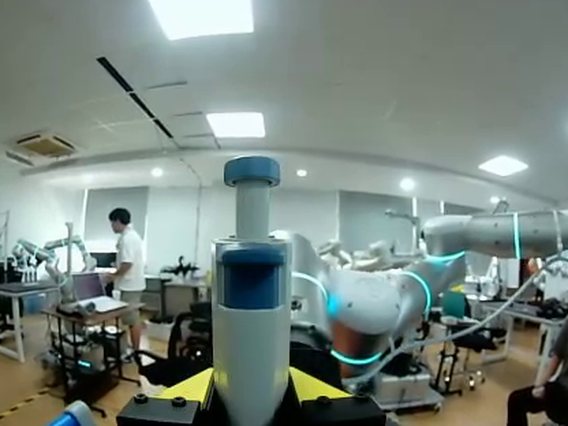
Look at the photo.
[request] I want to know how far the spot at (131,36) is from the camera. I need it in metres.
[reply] Maybe 1.526 m.
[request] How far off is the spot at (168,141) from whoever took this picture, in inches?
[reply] 138.8 in.
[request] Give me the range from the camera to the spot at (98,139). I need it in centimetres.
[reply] Approximately 318.7 cm.
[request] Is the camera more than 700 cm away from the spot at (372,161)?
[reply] No
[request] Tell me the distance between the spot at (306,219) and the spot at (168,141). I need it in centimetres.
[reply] That's roughly 282.6 cm.
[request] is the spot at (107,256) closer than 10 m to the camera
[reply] Yes
